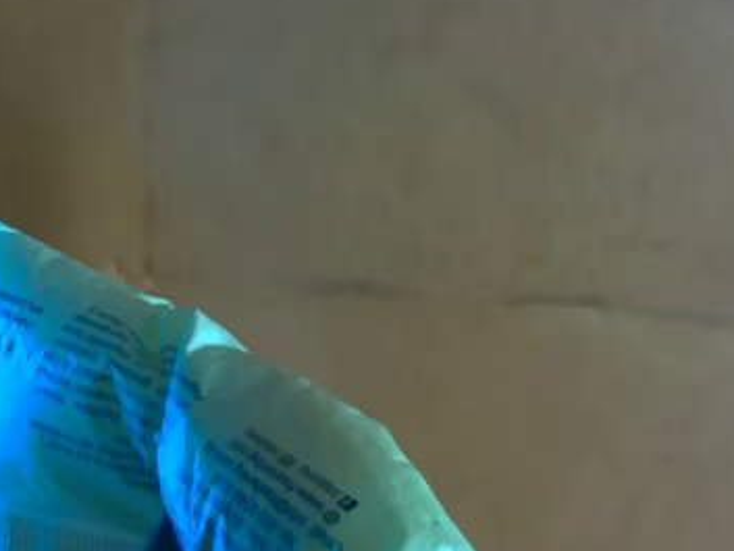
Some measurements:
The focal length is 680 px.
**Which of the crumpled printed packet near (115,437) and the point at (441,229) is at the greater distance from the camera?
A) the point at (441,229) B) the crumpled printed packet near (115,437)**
A

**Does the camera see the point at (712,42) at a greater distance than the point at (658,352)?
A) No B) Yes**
A

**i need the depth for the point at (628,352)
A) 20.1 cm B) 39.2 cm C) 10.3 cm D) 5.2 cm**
A

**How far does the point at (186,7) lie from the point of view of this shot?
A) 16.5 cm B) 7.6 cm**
A

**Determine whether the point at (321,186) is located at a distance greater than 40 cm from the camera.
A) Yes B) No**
B

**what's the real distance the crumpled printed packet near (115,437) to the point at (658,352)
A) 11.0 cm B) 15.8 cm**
B

